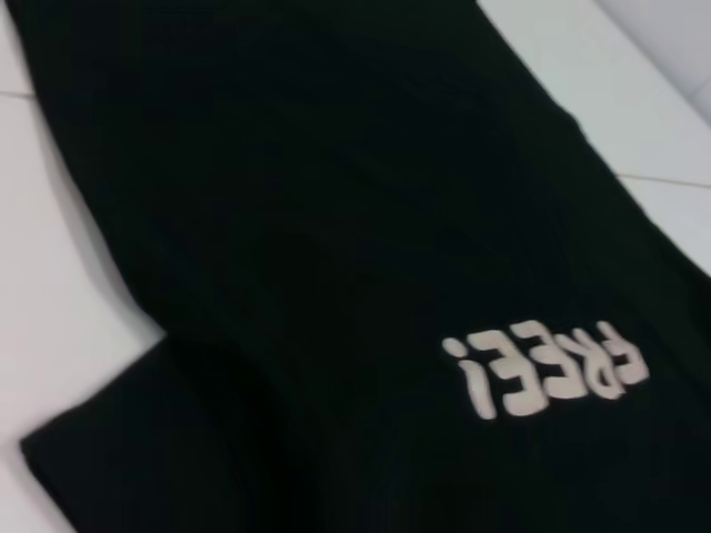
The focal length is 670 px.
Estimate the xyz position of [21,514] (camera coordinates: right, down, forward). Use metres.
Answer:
(-0.106, 0.079, 0.222)

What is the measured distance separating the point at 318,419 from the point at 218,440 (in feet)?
0.152

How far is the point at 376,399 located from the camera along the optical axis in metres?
0.319

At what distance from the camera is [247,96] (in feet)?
1.428

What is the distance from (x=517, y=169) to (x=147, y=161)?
322mm

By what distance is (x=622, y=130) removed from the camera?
2.536 feet

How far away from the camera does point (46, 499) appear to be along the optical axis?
0.228 m

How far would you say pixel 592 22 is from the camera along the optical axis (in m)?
1.028

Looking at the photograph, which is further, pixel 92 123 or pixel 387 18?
pixel 387 18

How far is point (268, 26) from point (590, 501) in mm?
387

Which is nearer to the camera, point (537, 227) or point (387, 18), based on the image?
point (537, 227)

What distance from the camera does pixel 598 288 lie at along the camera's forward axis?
498 millimetres

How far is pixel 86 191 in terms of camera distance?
0.317 meters

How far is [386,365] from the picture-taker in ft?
1.105

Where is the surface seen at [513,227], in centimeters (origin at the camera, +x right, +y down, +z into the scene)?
(12.1, -3.2, 49.6)

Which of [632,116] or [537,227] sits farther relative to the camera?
[632,116]

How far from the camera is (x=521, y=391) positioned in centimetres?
38.0

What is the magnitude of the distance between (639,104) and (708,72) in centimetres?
23.0

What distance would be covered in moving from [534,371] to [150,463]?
234 mm

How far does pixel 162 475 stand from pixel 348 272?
0.155 metres

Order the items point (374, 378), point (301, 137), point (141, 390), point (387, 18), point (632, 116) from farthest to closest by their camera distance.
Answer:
point (632, 116), point (387, 18), point (301, 137), point (374, 378), point (141, 390)

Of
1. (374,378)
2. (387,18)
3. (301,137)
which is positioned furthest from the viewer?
(387,18)

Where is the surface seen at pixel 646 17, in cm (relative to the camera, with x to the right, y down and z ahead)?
(47.1, -40.3, 108.1)
